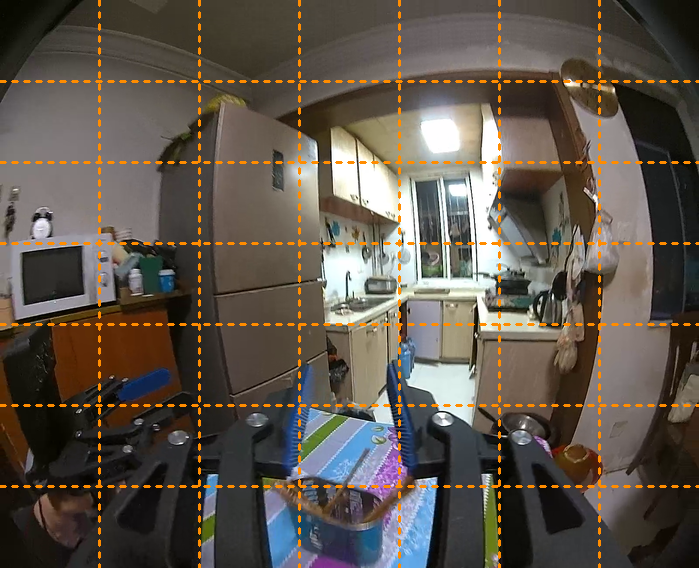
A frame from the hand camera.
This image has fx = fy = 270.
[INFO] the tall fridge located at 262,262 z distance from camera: 0.93 m
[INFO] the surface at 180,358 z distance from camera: 1.02 m
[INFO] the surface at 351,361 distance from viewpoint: 1.71 m
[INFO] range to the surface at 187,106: 1.05 m
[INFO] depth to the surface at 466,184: 2.94 m
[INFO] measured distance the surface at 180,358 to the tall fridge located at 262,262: 0.61 m
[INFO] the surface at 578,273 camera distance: 0.86 m
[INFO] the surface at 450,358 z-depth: 2.81 m
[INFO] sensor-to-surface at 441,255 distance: 3.26 m
